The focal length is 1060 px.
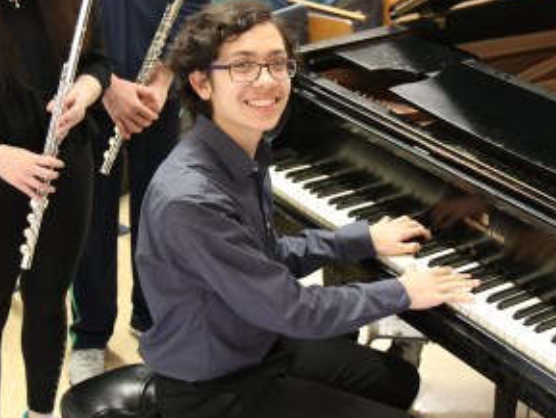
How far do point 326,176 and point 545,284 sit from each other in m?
0.67

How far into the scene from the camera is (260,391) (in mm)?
2131

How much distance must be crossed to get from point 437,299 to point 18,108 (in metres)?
0.97

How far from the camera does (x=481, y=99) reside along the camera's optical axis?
8.34ft

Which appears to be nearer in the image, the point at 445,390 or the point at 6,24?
the point at 6,24

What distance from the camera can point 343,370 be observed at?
2.44 metres

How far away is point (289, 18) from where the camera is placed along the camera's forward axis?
4.18 meters

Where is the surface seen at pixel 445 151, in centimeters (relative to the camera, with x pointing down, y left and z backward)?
(-13, -36, -232)

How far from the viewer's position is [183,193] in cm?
199

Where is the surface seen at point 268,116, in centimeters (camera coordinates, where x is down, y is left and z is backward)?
(-18, 2, -207)

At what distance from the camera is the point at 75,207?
2437 mm

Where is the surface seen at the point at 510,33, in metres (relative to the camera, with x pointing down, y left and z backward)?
(-0.53, -0.70, -3.20)

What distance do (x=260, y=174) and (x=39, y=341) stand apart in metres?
0.82

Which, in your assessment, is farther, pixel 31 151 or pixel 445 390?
pixel 445 390

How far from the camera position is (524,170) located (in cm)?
229

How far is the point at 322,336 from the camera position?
208cm

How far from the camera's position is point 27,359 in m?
2.67

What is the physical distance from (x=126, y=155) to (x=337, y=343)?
937 mm

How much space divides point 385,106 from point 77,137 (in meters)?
0.74

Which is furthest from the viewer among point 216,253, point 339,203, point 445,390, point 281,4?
point 281,4

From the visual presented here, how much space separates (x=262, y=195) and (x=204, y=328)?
1.01 feet

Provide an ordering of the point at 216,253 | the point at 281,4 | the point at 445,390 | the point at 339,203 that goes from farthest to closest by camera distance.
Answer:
1. the point at 281,4
2. the point at 445,390
3. the point at 339,203
4. the point at 216,253

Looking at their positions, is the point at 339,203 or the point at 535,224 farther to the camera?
the point at 339,203
